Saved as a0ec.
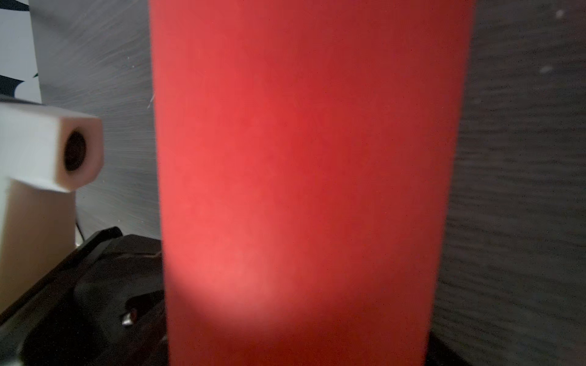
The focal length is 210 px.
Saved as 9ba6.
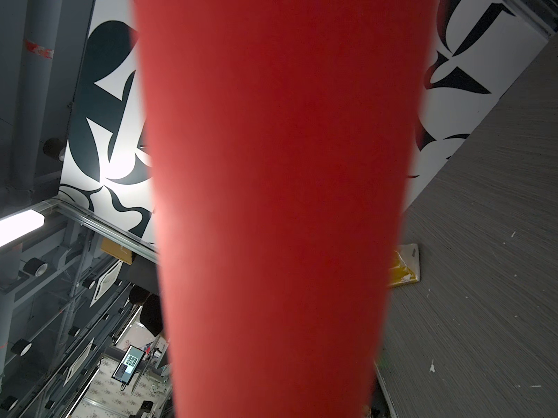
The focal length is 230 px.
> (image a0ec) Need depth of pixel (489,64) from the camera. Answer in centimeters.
6.5
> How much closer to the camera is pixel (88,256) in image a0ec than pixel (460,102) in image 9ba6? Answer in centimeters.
51.6
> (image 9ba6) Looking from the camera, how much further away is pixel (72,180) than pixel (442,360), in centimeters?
26.1
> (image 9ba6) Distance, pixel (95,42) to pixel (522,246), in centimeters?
96.4
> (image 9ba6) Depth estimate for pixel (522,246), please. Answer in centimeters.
39.8
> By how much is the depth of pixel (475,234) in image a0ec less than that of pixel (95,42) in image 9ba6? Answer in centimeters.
48.1
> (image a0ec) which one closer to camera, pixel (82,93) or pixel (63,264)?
pixel (63,264)
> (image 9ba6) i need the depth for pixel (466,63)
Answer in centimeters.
59.8
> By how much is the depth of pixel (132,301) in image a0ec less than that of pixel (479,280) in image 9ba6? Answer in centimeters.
32.7
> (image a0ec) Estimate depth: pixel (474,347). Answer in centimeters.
7.7
